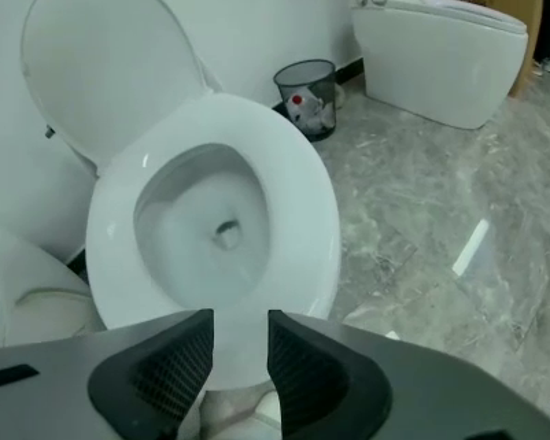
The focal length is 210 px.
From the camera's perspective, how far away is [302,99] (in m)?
0.706

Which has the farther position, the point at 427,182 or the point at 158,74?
the point at 427,182

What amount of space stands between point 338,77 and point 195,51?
0.934m

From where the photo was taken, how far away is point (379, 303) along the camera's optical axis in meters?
0.498

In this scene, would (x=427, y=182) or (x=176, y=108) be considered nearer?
(x=176, y=108)

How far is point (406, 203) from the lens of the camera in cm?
61.4

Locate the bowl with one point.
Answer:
[199, 218]

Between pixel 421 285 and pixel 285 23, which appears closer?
pixel 421 285

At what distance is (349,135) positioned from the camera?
821 millimetres

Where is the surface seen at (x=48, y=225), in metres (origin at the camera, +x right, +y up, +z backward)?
(-0.956, -0.036, -0.574)

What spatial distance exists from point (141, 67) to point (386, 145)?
825 mm

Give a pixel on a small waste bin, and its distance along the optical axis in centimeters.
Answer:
[307,95], 69.6 centimeters

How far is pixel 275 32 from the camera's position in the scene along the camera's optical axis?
2.195 feet

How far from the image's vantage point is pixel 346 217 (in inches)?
25.32

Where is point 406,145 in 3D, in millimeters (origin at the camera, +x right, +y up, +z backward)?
(511, 274, -722)

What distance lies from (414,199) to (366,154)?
0.804 ft

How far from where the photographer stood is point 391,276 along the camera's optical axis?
523 millimetres

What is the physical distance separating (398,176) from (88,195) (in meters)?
1.177

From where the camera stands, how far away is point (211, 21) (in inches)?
20.59

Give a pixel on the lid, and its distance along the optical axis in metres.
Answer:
(104, 45), 0.247 metres
